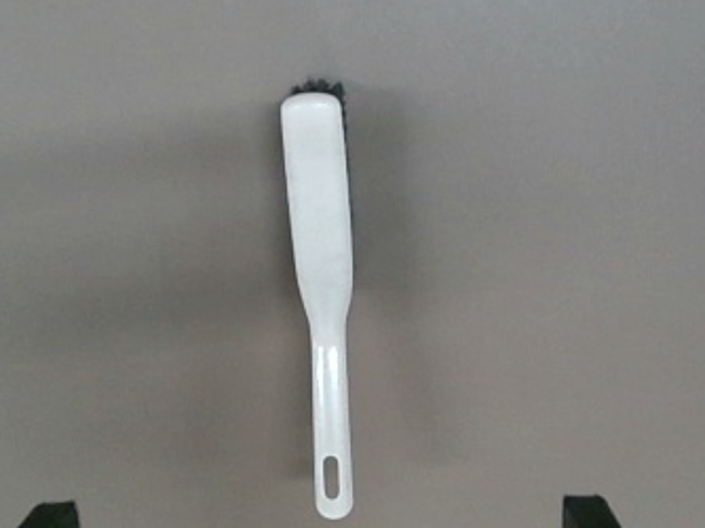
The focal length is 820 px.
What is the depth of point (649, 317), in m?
0.585
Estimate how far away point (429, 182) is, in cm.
56.5
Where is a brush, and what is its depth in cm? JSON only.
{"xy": [313, 110], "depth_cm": 51.4}
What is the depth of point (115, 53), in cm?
54.8
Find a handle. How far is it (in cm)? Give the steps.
Location: (326, 353)
Edge pixels: (329, 342), (334, 517)
Size in pixels = sqrt((334 - 329)^2 + (517 - 342)^2) = 175 px
True size: about 11.7 cm
Distance = focal length * true size / size in pixels = 820 * 11.7 / 175 = 54.8 cm
